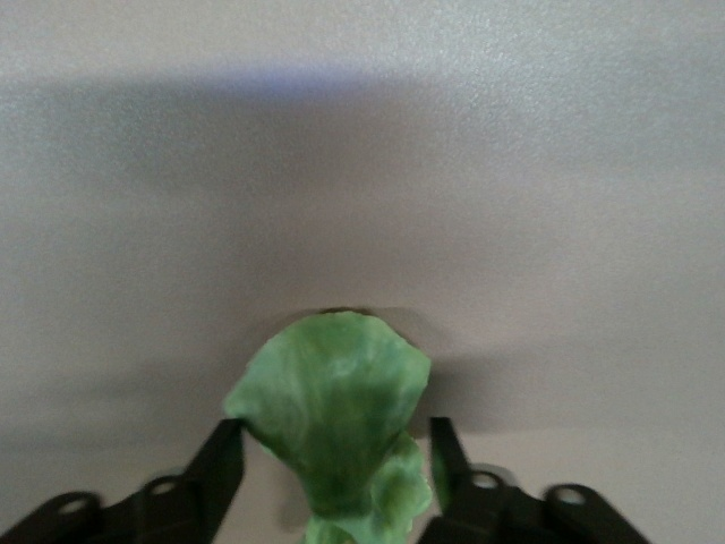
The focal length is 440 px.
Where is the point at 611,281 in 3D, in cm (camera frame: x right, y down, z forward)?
(8.1, 0.3, 14.3)

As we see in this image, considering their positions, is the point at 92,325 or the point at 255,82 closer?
the point at 255,82

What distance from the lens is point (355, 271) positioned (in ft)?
0.468

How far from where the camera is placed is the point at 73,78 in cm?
12.2

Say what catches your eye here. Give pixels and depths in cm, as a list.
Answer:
- lettuce (334, 414): 12.9 cm

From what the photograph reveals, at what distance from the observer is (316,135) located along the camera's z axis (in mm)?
127

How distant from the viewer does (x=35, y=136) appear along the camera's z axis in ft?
0.420

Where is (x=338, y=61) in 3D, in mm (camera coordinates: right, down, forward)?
(-7, -58, 120)

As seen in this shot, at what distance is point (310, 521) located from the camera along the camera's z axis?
0.145 meters

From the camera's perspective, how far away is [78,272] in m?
0.144

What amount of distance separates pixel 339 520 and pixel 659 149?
0.486 feet

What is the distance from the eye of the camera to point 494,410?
6.38 inches

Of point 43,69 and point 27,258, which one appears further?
point 27,258

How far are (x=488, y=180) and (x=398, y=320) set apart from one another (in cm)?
5.4

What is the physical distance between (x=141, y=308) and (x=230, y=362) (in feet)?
0.115

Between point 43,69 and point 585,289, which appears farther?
point 585,289

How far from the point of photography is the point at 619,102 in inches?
4.85

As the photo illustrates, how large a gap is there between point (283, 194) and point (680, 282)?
0.132 meters
